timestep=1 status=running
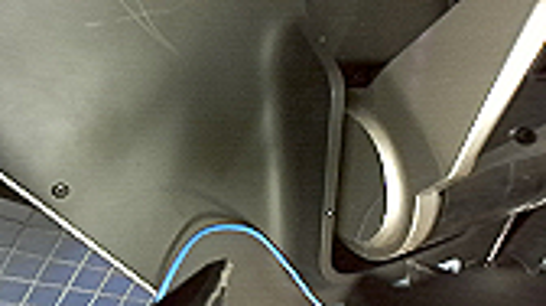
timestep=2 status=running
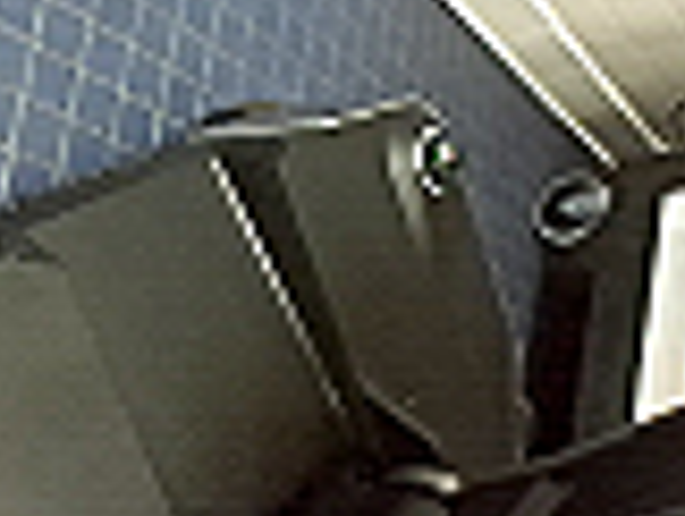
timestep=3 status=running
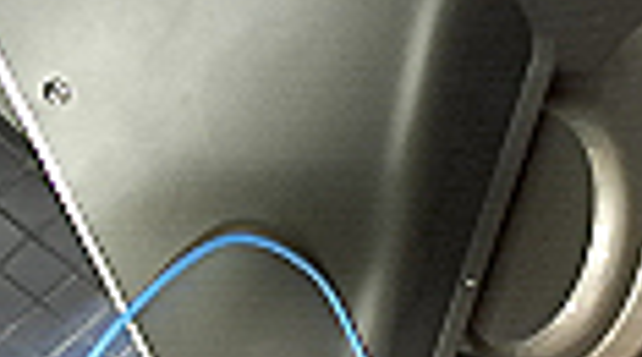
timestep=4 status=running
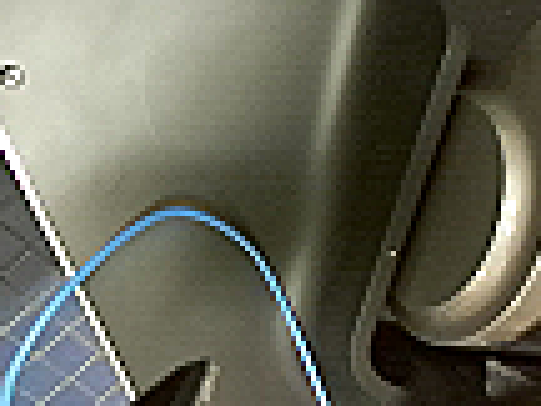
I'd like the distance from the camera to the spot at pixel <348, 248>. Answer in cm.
about 23.1cm

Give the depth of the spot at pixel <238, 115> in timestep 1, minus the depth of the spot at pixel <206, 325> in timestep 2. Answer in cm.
-31.4cm

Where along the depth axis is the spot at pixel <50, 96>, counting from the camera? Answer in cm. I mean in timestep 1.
about 16.8cm

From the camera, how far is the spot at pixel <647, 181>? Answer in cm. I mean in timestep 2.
about 155.4cm

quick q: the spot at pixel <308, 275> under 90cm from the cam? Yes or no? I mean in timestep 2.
yes

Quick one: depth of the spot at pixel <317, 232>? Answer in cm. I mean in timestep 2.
about 57.9cm

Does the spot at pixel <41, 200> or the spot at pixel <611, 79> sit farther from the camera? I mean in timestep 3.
the spot at pixel <41, 200>

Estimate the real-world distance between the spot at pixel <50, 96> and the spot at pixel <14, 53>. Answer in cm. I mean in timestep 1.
about 2.6cm

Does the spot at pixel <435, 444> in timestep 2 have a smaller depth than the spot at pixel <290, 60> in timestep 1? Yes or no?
no

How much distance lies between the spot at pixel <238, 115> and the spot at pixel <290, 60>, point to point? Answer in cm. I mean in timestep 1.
about 5.4cm

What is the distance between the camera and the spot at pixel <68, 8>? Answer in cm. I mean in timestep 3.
about 19.5cm

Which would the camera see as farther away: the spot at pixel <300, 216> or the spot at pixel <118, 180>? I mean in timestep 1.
the spot at pixel <300, 216>

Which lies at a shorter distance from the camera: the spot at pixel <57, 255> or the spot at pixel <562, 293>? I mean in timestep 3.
the spot at pixel <562, 293>

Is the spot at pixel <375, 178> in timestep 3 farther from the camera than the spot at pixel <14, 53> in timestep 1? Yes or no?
yes

